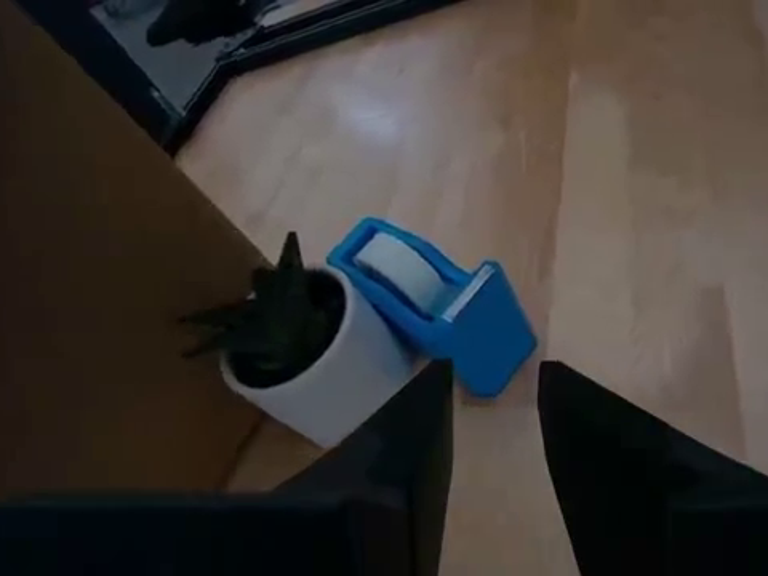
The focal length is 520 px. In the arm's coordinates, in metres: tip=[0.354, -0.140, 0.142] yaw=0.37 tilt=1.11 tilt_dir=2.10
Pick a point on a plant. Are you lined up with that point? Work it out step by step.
Plant: pixel (306, 360)
Going straight down, the gripper lands at: (580, 562)
Gap right in the picture ≈ -0.107 m
Gap up in the picture ≈ 0.081 m
Picture right, in the arm's axes = (cos(yaw), sin(yaw)) = (cos(0.37), sin(0.37)) = (0.932, 0.362)
Picture up, in the arm's axes = (-sin(yaw), cos(yaw)) = (-0.362, 0.932)
Move = gap right × picture right + gap up × picture up = -0.107 × (0.932, 0.362) + 0.081 × (-0.362, 0.932) = (-0.129, 0.037) m
New position = tip + move = (0.354, -0.140) + (-0.129, 0.037) = (0.225, -0.103) m
Length of the move = √((-0.129)² + 0.037²) = 0.134 m
Lined up (within 0.02 m)? 0.134 ≥ 0.02, so no
